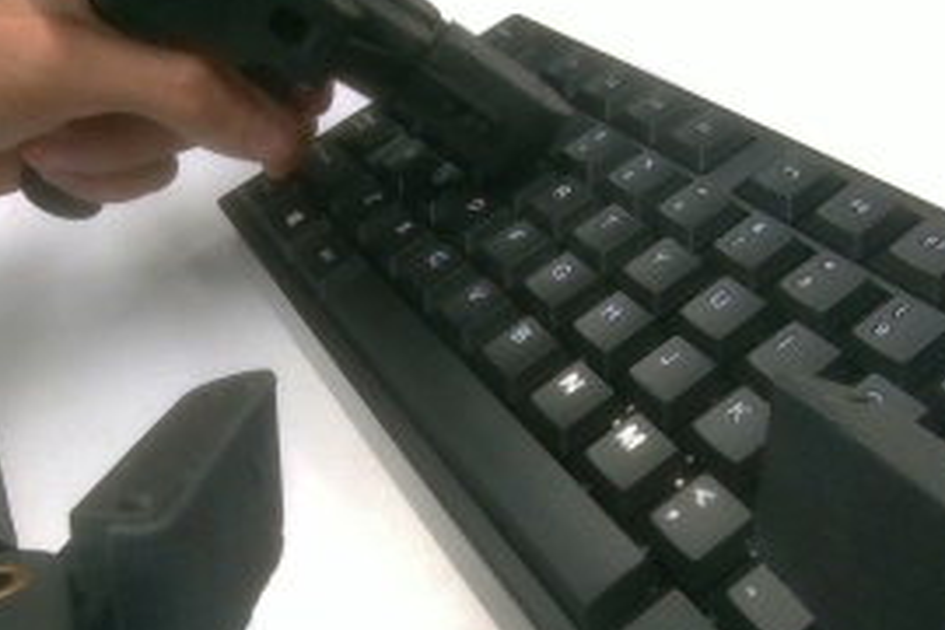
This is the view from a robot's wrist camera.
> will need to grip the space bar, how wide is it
Around 0.017 m.
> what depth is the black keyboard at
Around 0.179 m.
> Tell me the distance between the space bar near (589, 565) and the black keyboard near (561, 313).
Around 0.063 m.
